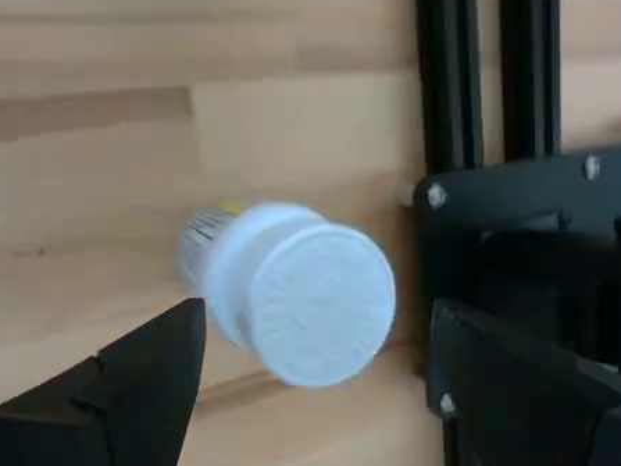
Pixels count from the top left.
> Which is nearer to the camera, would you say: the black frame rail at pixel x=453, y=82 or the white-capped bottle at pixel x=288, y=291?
the white-capped bottle
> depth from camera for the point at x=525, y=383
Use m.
0.07 metres
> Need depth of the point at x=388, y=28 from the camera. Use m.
0.23 metres
